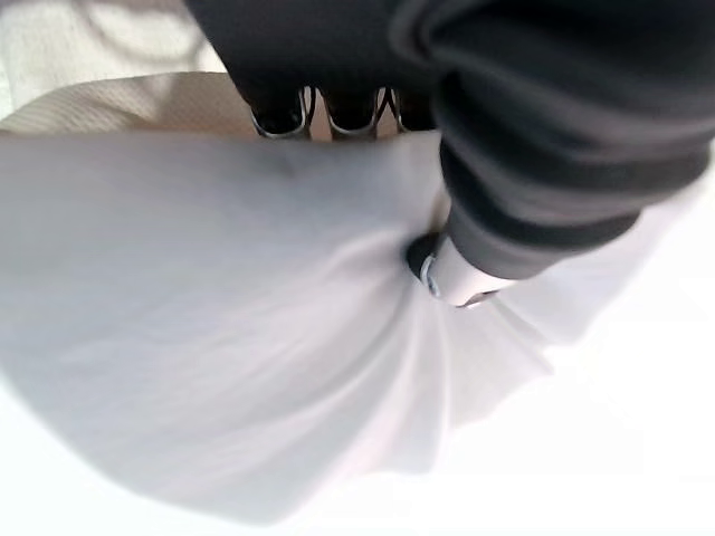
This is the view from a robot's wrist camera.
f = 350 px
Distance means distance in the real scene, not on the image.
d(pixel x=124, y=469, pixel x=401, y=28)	19.5 centimeters
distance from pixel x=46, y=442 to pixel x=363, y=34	19.5 centimeters
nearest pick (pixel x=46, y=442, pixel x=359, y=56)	Pixel x=359, y=56
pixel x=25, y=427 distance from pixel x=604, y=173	21.6 centimeters
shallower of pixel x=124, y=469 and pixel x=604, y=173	Pixel x=604, y=173
